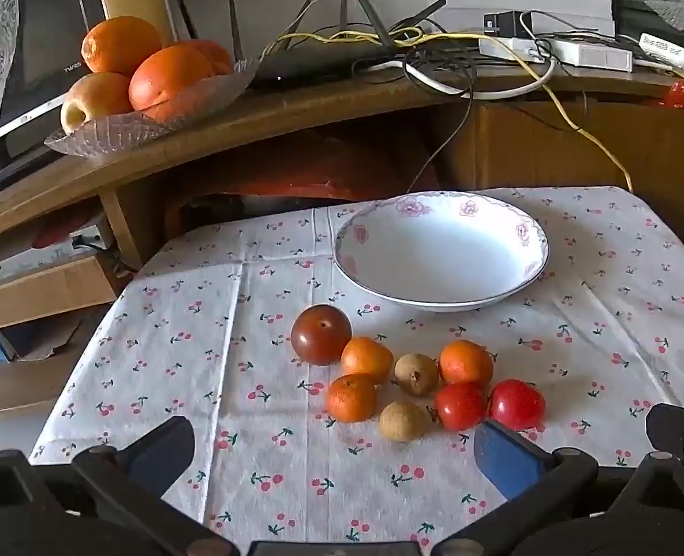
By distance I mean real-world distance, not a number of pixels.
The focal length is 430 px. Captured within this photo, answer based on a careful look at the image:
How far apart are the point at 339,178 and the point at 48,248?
1.144 feet

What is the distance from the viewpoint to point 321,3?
2.055ft

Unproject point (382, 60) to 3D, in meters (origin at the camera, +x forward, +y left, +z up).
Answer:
(0.479, -0.051, 0.269)

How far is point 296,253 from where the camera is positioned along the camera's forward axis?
42.8cm

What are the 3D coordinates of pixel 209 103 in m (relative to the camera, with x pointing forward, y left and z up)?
(0.365, 0.122, 0.166)

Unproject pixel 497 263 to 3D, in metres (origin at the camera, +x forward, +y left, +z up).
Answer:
(0.359, -0.135, 0.014)

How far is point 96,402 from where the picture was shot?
0.926ft

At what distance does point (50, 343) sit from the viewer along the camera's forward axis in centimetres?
58.5

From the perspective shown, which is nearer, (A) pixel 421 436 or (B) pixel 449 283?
(A) pixel 421 436

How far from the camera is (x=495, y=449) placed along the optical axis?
110mm

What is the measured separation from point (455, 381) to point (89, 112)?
39.1cm

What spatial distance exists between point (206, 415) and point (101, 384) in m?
0.11

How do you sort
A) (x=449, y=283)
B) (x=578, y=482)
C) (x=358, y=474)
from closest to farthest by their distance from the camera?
(x=578, y=482)
(x=358, y=474)
(x=449, y=283)

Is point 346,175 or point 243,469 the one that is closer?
point 243,469

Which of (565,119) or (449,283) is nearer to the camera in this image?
(449,283)

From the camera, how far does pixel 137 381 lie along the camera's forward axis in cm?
30.0

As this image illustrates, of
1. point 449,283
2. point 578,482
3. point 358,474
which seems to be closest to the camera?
point 578,482

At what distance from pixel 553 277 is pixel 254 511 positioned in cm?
29.8

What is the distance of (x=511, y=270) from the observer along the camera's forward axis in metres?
0.34

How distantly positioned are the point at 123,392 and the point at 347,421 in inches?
6.92

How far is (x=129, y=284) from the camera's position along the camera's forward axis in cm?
41.4

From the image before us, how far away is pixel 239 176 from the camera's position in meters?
0.49

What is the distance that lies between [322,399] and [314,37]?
20.91 inches
